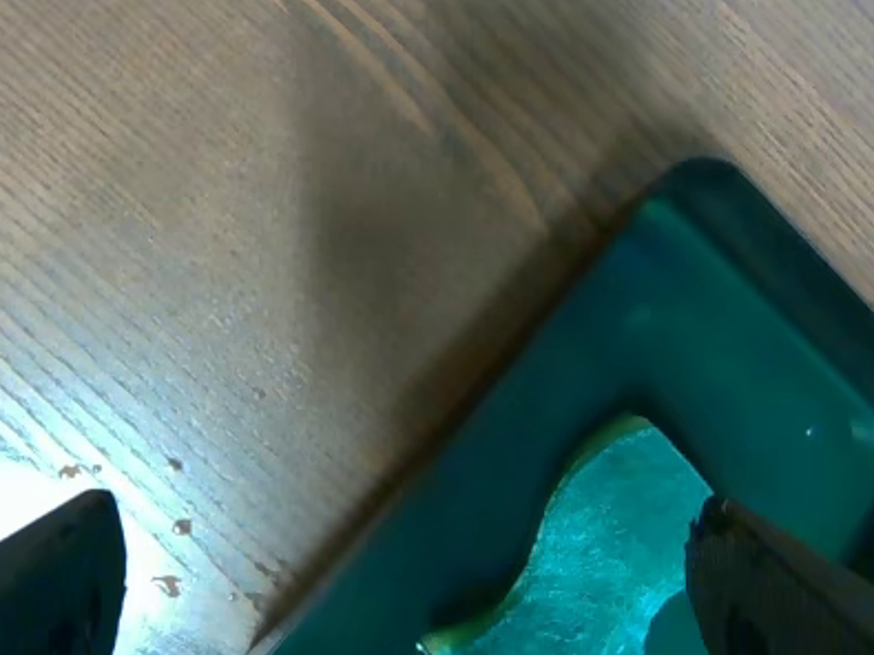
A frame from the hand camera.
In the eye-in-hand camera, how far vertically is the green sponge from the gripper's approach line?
Go 145 millimeters down.
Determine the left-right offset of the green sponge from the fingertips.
Looks like 58 millimeters to the right.
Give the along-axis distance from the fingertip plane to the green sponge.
The green sponge: 102 millimeters.
